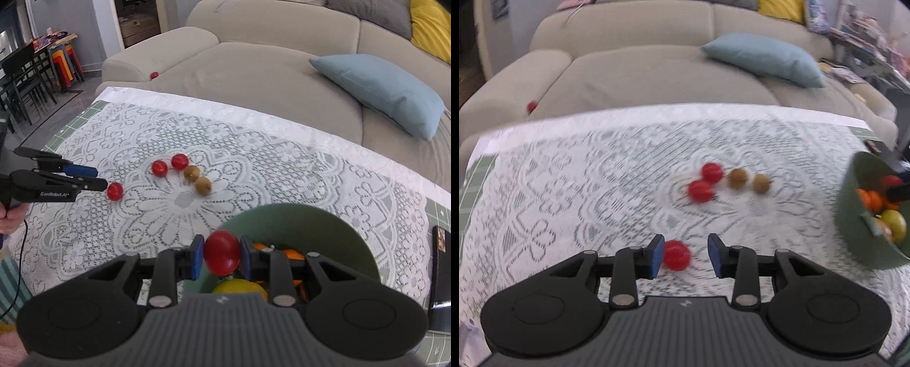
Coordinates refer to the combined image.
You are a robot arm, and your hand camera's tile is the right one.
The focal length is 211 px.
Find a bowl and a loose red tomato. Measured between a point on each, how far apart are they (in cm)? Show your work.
Bowl: at (859, 220), depth ≈ 18.4 cm
Loose red tomato: at (676, 254), depth ≈ 19.3 cm
Offset across the image ≈ 21.7 cm
Depth offset = 19.3 - 18.4 = 0.9 cm
Total distance = sqrt(offset across the image^2 + depth offset^2) = sqrt(21.7^2 + 0.9^2) = 21.7 cm
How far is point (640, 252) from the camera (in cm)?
10.6
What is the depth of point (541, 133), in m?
0.350
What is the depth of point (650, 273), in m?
0.100
